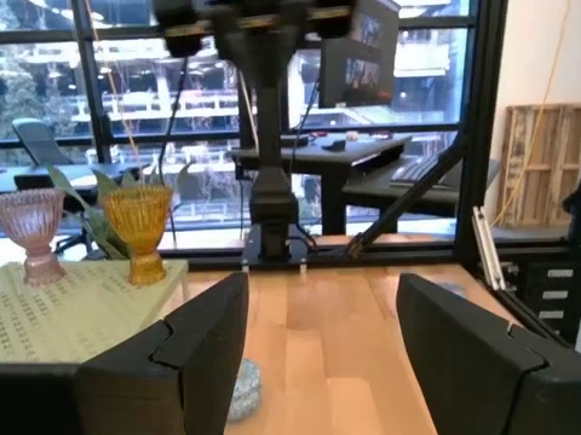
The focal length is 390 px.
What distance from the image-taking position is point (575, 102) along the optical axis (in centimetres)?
293.6

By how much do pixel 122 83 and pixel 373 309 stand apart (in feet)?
10.263

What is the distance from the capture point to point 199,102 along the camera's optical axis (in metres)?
3.132

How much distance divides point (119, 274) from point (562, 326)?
0.805m

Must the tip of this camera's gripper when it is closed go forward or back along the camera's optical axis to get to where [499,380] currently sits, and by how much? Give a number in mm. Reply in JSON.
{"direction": "back", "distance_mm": 46}

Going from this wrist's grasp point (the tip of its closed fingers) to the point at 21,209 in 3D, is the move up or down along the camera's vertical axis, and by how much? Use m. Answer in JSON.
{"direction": "up", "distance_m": 0.028}

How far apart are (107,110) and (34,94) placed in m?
0.568

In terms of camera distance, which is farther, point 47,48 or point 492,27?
point 47,48

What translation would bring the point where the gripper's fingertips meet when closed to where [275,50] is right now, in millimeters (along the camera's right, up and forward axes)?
(-23, 179, 263)

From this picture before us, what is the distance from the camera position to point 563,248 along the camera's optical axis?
743 millimetres

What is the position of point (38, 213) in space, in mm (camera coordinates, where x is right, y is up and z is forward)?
(-244, 4, 373)

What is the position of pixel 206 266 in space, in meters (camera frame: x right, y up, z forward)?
(-0.160, -0.093, 0.742)

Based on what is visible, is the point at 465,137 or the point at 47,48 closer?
the point at 465,137

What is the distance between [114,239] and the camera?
0.491m

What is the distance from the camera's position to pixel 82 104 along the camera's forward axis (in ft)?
10.180

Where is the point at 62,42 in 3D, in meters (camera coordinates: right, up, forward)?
(-1.754, 1.343, 2.970)

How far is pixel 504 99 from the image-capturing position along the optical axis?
2.954 meters

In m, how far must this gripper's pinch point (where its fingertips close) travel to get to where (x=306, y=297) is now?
0.535

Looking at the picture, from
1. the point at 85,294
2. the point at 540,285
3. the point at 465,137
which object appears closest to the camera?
the point at 85,294

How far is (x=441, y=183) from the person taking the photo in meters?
0.966

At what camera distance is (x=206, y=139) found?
126.67 inches

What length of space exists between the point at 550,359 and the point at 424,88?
3.464 metres

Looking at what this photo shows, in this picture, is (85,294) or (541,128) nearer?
(85,294)

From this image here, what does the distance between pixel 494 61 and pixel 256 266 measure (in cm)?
53.5

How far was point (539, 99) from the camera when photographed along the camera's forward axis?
2947mm

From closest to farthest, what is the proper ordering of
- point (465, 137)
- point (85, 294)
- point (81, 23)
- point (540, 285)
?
point (85, 294) < point (465, 137) < point (540, 285) < point (81, 23)

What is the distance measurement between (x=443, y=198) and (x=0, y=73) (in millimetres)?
3524
